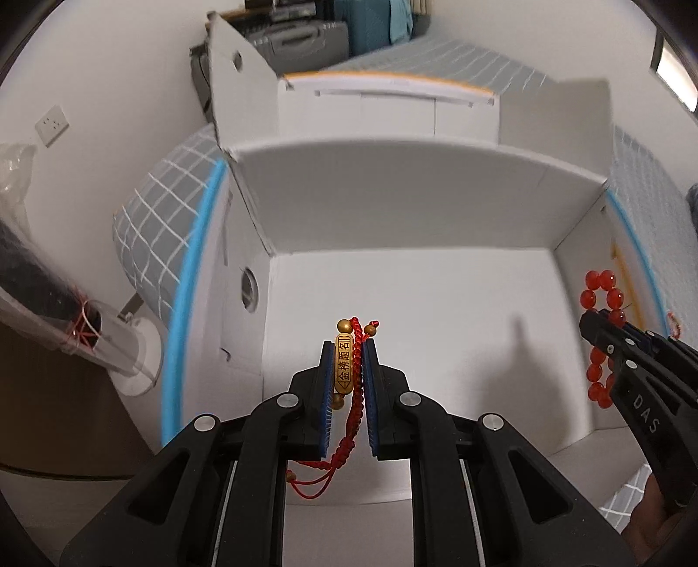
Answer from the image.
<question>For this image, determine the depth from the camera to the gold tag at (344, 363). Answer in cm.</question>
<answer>about 11.0 centimetres</answer>
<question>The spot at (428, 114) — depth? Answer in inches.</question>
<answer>about 12.6 inches</answer>
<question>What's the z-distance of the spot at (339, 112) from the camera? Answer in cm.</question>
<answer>about 31.7 centimetres</answer>
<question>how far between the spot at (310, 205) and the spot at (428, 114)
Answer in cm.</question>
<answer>about 27.3 centimetres</answer>
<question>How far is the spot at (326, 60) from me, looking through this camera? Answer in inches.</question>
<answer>about 23.1 inches</answer>
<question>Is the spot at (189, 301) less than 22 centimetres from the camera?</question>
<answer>yes</answer>
